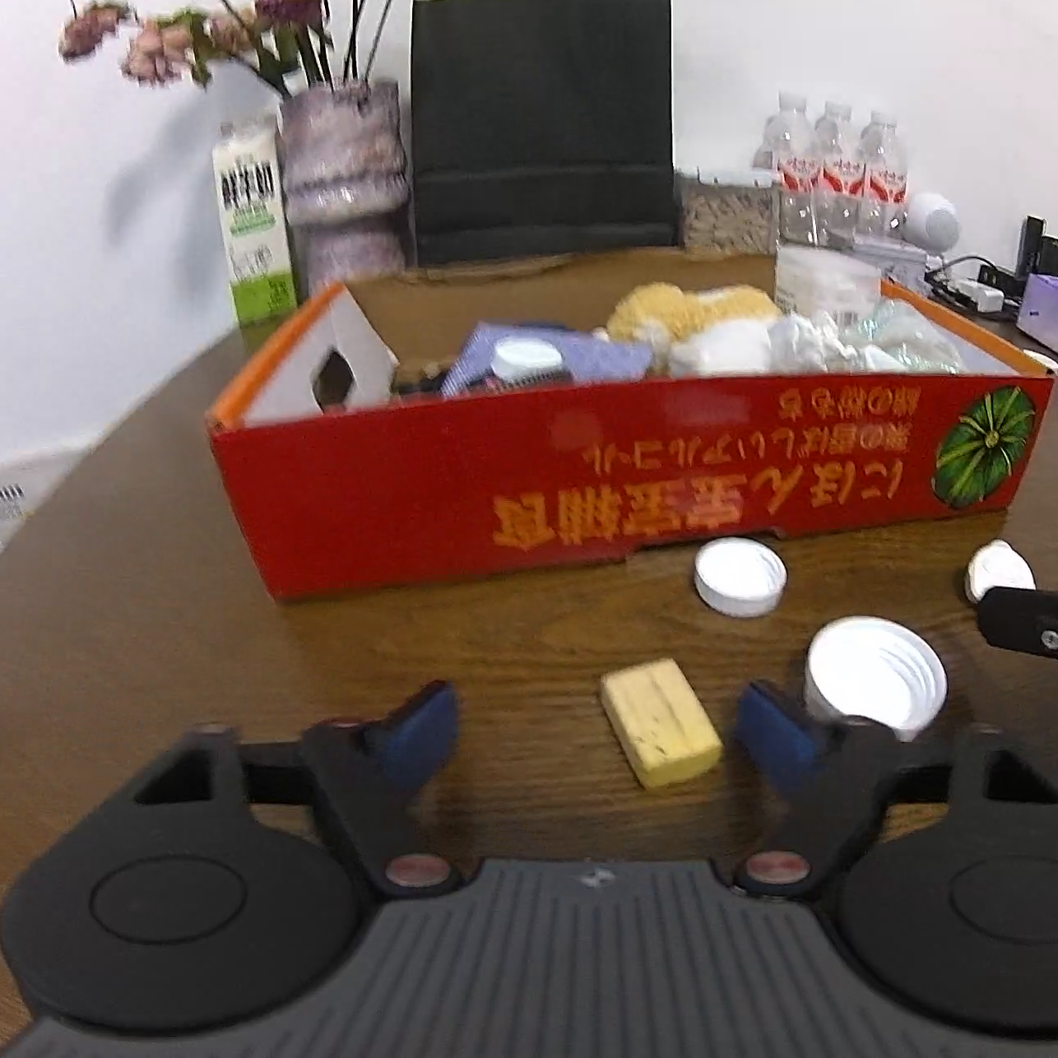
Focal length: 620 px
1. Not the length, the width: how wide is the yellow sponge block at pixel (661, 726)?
2.3 centimetres
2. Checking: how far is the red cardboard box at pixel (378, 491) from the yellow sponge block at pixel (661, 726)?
11.1 centimetres
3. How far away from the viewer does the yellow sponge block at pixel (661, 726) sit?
15.2 centimetres
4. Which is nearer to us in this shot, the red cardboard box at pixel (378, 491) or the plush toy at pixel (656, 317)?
the red cardboard box
